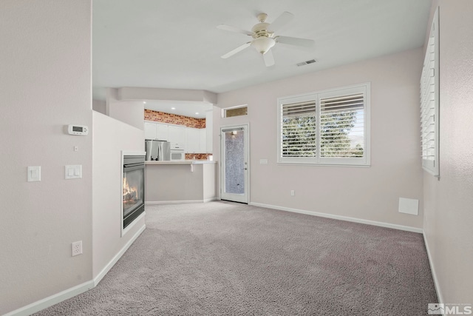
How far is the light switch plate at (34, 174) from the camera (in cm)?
187.4
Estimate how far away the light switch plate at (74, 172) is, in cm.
208.0
